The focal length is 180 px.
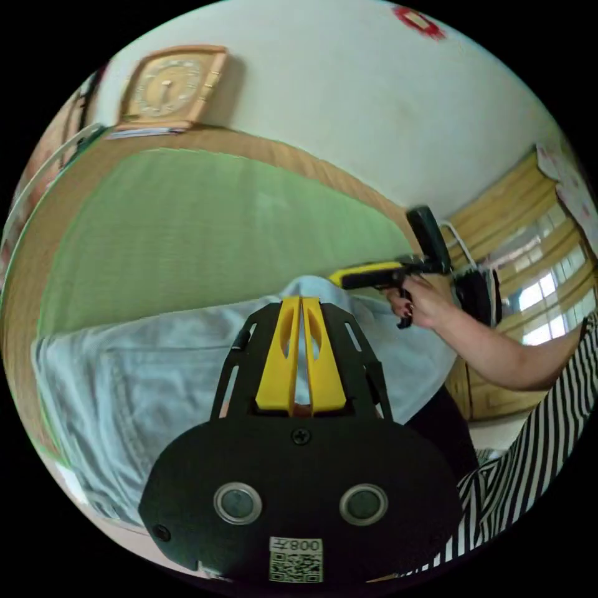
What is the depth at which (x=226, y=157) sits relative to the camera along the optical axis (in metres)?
0.455

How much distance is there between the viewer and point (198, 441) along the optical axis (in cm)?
4.2

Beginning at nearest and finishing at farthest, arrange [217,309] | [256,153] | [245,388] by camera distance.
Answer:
[245,388] < [217,309] < [256,153]

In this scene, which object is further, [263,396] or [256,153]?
[256,153]

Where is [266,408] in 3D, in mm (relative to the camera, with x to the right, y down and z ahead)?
(-14, 41, 61)

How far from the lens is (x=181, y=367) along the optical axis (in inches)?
7.87

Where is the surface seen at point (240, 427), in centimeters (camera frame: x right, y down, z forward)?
(-2.1, 4.1, 4.8)

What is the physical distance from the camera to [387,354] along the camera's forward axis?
441 millimetres

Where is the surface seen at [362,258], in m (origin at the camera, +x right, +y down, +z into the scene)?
(0.220, -0.169, 0.603)

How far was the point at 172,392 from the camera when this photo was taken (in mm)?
180

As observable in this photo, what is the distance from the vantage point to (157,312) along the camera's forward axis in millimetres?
238

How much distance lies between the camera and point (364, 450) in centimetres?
4.2

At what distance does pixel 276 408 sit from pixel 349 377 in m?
0.034

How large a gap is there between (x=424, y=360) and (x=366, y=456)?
0.656 m

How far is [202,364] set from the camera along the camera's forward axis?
0.217 metres

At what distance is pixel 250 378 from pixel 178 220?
411 mm

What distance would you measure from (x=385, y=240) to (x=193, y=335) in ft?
2.901

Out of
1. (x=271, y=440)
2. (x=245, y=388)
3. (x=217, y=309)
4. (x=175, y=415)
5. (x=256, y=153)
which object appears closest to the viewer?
(x=271, y=440)

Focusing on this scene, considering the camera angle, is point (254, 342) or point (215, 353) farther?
point (215, 353)

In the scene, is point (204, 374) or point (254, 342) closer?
point (254, 342)

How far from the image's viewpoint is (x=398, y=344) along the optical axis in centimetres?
48.0

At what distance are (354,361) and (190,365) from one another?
232 mm

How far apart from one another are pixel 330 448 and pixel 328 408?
0.019m
